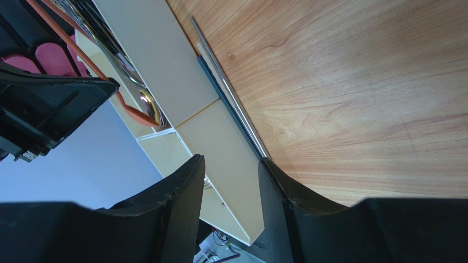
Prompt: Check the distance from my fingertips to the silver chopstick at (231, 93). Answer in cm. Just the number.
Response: 12.7

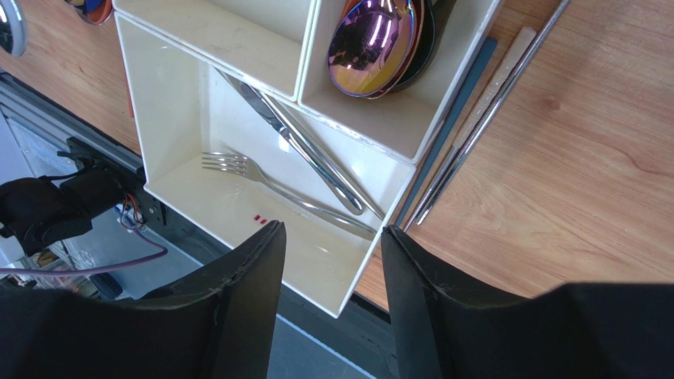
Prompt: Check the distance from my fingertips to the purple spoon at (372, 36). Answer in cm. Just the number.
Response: 9.5

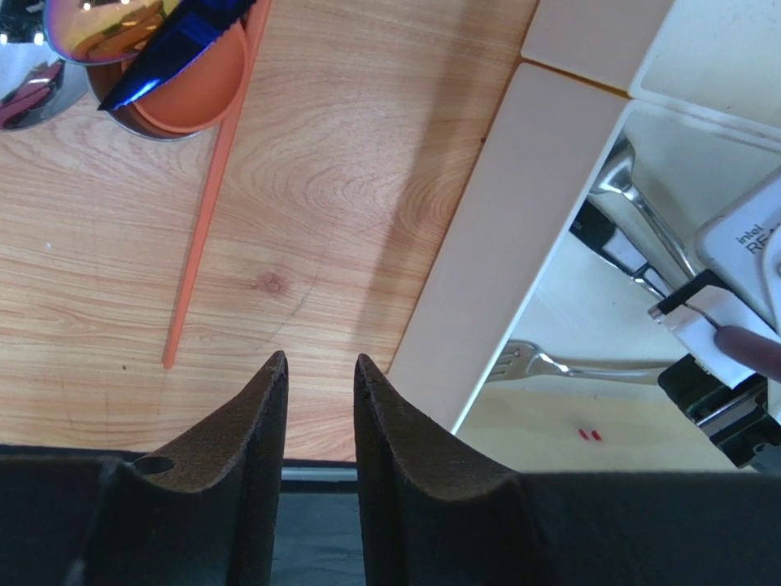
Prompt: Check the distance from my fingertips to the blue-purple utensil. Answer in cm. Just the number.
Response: 11.2

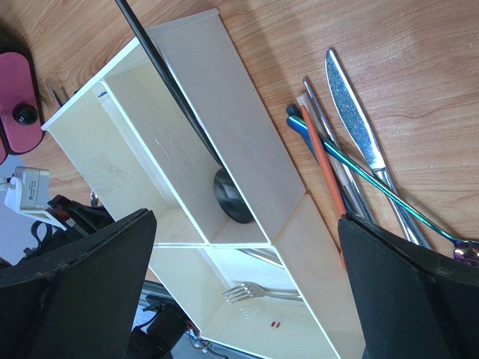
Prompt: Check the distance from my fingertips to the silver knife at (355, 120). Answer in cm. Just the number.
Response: 12.3

